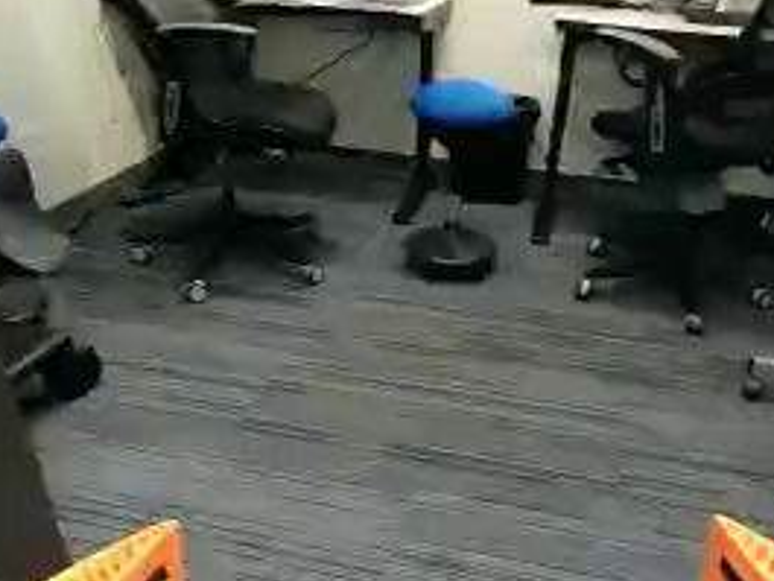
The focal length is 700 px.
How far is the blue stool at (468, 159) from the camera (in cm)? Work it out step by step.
Actual span ≈ 60.9 cm
Edges: (463, 277), (472, 79)
Span in pixels = sqrt((472 - 463)^2 + (277 - 79)^2) = 198 px
Depth = focal length * actual span / span in pixels = 700 * 60.9 / 198 = 215.3 cm
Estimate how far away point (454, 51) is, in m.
2.873
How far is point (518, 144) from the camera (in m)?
2.883
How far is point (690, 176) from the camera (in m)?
2.155
